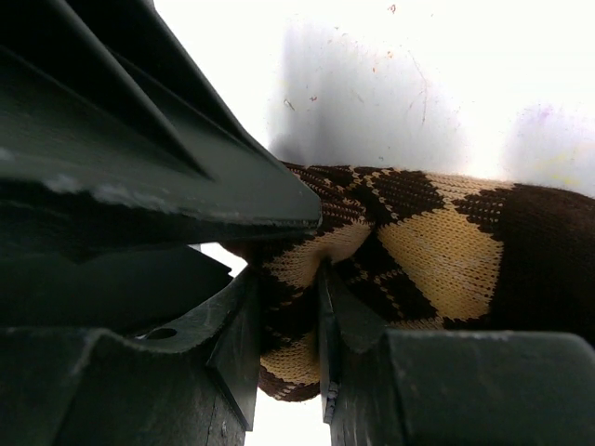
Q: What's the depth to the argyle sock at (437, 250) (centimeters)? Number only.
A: 10
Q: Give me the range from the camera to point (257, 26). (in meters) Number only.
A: 0.15
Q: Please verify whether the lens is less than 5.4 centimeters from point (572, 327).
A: No
